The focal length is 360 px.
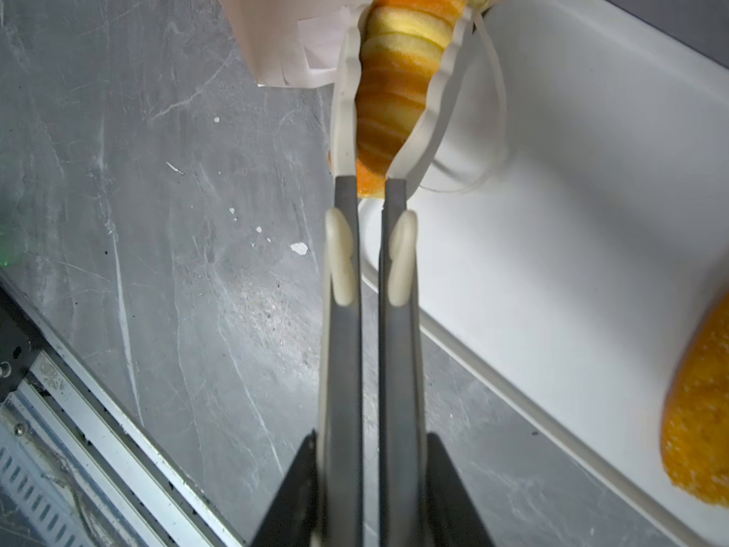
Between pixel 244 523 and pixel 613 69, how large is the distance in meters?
0.397

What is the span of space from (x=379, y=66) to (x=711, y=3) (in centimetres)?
23.6

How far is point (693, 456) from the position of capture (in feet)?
0.654

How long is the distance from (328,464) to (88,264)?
1.128 ft

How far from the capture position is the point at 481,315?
0.246m

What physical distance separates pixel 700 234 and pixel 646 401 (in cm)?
10.0

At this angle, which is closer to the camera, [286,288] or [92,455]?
[286,288]

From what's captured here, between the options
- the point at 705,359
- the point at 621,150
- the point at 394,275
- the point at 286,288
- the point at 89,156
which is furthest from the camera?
the point at 89,156

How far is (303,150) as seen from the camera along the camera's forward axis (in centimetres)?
27.3

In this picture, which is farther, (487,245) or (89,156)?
(89,156)

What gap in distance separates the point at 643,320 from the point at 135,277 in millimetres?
374

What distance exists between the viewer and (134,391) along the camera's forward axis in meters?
0.314

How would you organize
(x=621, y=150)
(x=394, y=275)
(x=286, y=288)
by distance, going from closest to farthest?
(x=394, y=275) → (x=621, y=150) → (x=286, y=288)

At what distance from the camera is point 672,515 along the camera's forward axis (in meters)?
0.227

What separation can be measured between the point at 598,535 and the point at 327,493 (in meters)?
0.256

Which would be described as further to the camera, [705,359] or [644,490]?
[644,490]

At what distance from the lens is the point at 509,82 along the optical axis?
23.5cm

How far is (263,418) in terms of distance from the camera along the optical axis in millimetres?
289

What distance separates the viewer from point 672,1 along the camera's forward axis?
0.706ft

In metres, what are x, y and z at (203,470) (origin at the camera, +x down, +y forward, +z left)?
(0.144, 0.302, 0.126)

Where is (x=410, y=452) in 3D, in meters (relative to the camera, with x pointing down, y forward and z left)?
(0.030, 0.070, -0.009)

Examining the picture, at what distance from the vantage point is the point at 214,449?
0.299 m

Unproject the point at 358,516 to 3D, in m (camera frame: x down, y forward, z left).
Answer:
(0.041, 0.070, 0.001)
